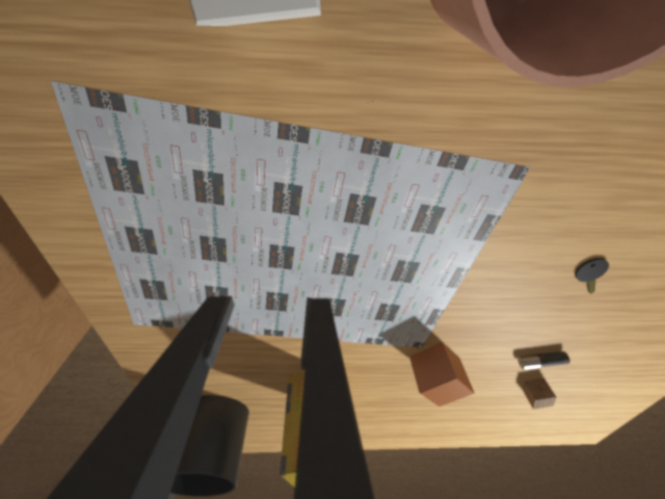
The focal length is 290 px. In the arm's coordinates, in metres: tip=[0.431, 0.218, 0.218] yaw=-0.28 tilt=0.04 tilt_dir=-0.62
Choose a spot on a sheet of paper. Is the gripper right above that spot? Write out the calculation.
Sheet of paper: pixel (280, 217)
Spot straight below the gripper: (294, 166)
Gap right in the image: about -0.013 m
Gap up in the image: about -0.039 m
Image right, in the arm's axes = (cos(yaw), sin(yaw)) = (cos(-0.28), sin(-0.28)) = (0.961, -0.276)
Image up, in the arm's axes = (-sin(yaw), cos(yaw)) = (0.276, 0.961)
Move = gap right * image right + gap up * image up = -0.013 * (0.961, -0.276) + (-0.039) * (0.276, 0.961) = (-0.023, -0.034) m
Target = tip + move = (0.431, 0.218) + (-0.023, -0.034) = (0.408, 0.184) m
Length of the move = sqrt((-0.023)^2 + (-0.034)^2) = 0.041 m
Lined up (within 0.02 m)? 0.041 >= 0.02, so no
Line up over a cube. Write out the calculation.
Cube: pixel (539, 393)
Spot straight below the gripper: (294, 166)
Gap right in the image: about 0.289 m
Gap up in the image: about -0.279 m
Image right, in the arm's axes = (cos(yaw), sin(yaw)) = (cos(-0.28), sin(-0.28)) = (0.961, -0.276)
Image up, in the arm's axes = (-sin(yaw), cos(yaw)) = (0.276, 0.961)
Move = gap right * image right + gap up * image up = 0.289 * (0.961, -0.276) + (-0.279) * (0.276, 0.961) = (0.201, -0.348) m
Target = tip + move = (0.431, 0.218) + (0.201, -0.348) = (0.632, -0.130) m
Length of the move = sqrt(0.201^2 + (-0.348)^2) = 0.402 m
Already lined up (within 0.02 m)? 0.402 >= 0.02, so no
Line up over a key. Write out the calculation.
Key: pixel (591, 271)
Spot straight below the gripper: (294, 166)
Gap right in the image: about 0.259 m
Gap up in the image: about -0.092 m
Image right, in the arm's axes = (cos(yaw), sin(yaw)) = (cos(-0.28), sin(-0.28)) = (0.961, -0.276)
Image up, in the arm's axes = (-sin(yaw), cos(yaw)) = (0.276, 0.961)
Move = gap right * image right + gap up * image up = 0.259 * (0.961, -0.276) + (-0.092) * (0.276, 0.961) = (0.224, -0.160) m
Target = tip + move = (0.431, 0.218) + (0.224, -0.160) = (0.655, 0.058) m
Length of the move = sqrt(0.224^2 + (-0.160)^2) = 0.275 m
Already lined up (within 0.02 m)? 0.275 >= 0.02, so no
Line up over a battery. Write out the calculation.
Battery: pixel (543, 360)
Spot straight below the gripper: (294, 166)
Gap right in the image: about 0.269 m
Gap up in the image: about -0.217 m
Image right, in the arm's axes = (cos(yaw), sin(yaw)) = (cos(-0.28), sin(-0.28)) = (0.961, -0.276)
Image up, in the arm's axes = (-sin(yaw), cos(yaw)) = (0.276, 0.961)
Move = gap right * image right + gap up * image up = 0.269 * (0.961, -0.276) + (-0.217) * (0.276, 0.961) = (0.199, -0.283) m
Target = tip + move = (0.431, 0.218) + (0.199, -0.283) = (0.630, -0.065) m
Length of the move = sqrt(0.199^2 + (-0.283)^2) = 0.346 m
Already lined up (within 0.02 m)? 0.346 >= 0.02, so no
